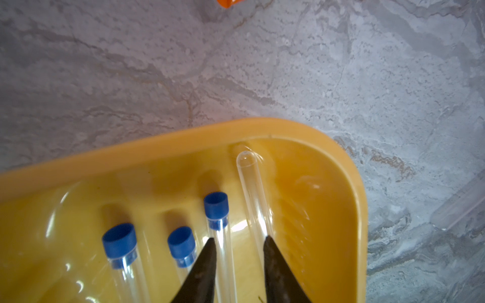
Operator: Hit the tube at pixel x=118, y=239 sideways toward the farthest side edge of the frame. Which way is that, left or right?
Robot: right
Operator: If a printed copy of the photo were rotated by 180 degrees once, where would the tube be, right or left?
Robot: right
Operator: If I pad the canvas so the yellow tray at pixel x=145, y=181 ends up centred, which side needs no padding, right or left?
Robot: right
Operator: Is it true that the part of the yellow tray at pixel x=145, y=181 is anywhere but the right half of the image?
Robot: yes
